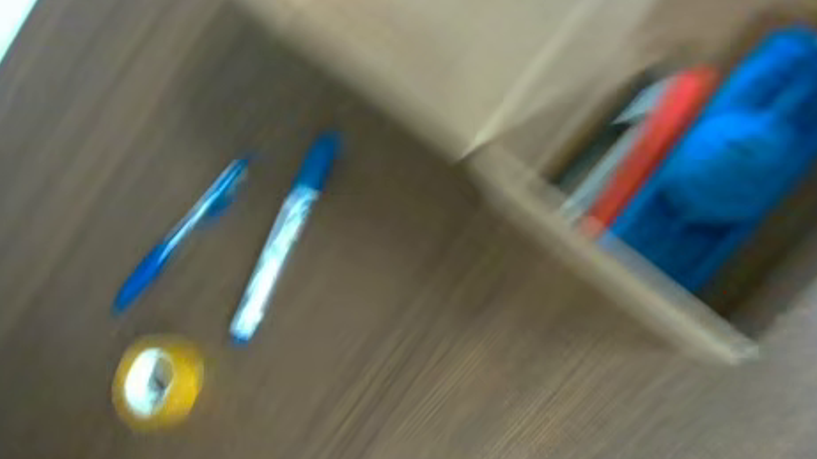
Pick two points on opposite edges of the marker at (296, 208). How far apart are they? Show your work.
True size ~ 14.8 cm
Edge pixels: (235, 341), (331, 134)
Apparent size = sqrt((331 - 235)**2 + (341 - 134)**2) = 228 px
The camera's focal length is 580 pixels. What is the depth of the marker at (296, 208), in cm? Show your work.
Distance from the camera = focal length * true size / apparent size = 580 * 14.8 / 228 = 37.6 cm
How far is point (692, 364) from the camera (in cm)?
30.6
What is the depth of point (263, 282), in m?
0.366
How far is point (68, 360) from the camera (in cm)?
43.0
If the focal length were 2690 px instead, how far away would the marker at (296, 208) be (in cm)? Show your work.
Distance from the camera = focal length * true size / apparent size = 2690 * 14.8 / 228 = 174.6 cm
